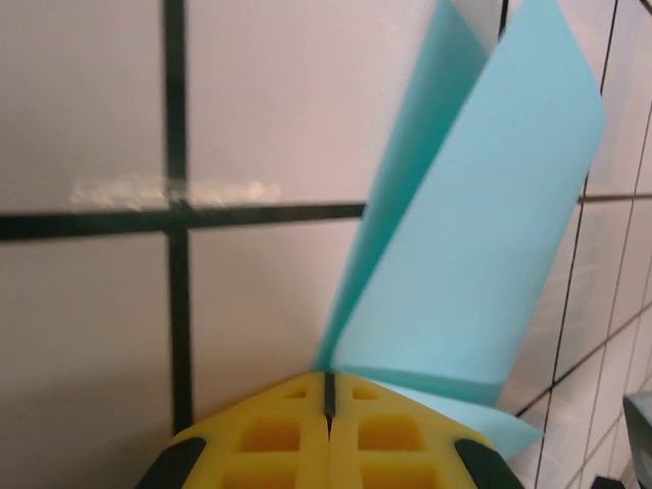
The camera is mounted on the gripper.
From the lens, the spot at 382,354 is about 0.11 metres away.
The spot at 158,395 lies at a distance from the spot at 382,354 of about 0.06 metres.
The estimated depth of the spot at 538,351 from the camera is 0.19 metres.
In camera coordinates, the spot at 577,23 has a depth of 0.16 metres.
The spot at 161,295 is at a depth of 0.07 metres.
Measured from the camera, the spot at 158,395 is 0.07 metres away.
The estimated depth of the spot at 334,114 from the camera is 0.08 metres.
